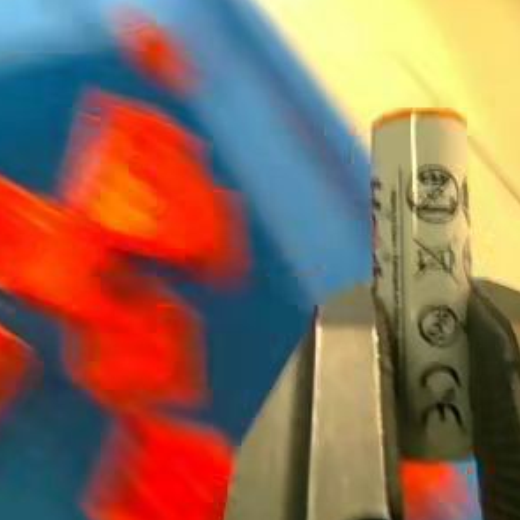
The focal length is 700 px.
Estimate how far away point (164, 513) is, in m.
0.18
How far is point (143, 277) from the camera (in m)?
0.21
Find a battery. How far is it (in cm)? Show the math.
Position in the image: (422, 203)
Edges: (418, 109), (427, 458)
Apparent span = √((427 − 418)² + (458 − 109)²) = 349 px
Real span ≈ 4.8 cm
Distance from the camera = focal length × real span ÷ apparent span = 700 × 4.8 ÷ 349 = 9.6 cm
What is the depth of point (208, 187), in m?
0.23
